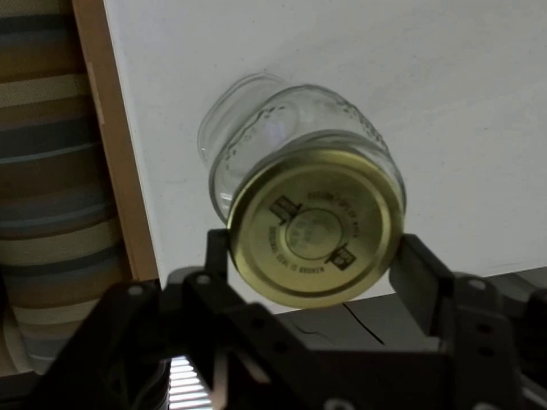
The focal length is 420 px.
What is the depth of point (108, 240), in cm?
38.5
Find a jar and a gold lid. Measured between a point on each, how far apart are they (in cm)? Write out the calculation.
Jar: at (308, 194), depth: about 15.6 cm
Gold lid: at (315, 217), depth: about 15.8 cm
Gap across the image: about 0.9 cm
Depth gap = 15.8 - 15.6 = 0.2 cm
Total distance = sqrt(gap across the image^2 + depth gap^2) = sqrt(0.9^2 + 0.2^2) = 0.9 cm
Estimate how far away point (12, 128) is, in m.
0.337
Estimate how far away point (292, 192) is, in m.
0.155
